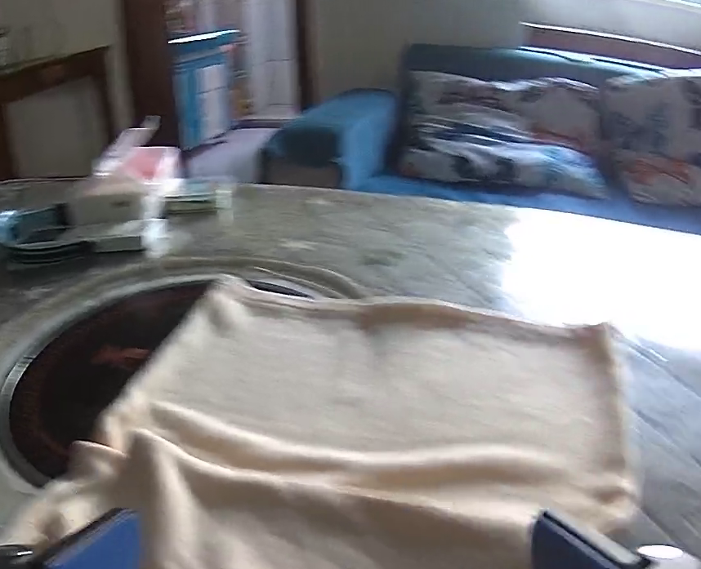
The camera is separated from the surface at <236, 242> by 0.52 m.
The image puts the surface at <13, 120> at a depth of 2.08 m.
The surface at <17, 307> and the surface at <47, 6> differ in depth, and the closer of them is the surface at <17, 307>.
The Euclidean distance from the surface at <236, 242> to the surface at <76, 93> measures 2.20 m.
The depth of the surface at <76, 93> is 2.29 m.
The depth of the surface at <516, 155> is 1.40 m.
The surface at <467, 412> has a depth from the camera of 0.30 m.
